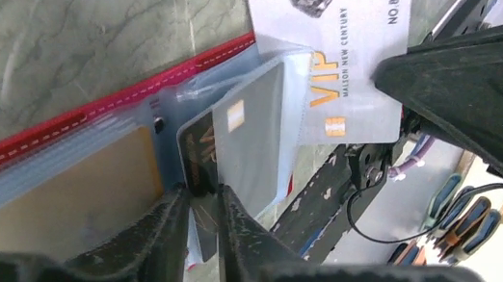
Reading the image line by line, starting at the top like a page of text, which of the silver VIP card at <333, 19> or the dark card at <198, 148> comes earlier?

the silver VIP card

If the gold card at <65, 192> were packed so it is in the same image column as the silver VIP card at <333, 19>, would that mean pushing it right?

yes

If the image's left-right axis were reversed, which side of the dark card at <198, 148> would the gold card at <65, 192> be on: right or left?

right

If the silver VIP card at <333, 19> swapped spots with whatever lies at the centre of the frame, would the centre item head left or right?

right

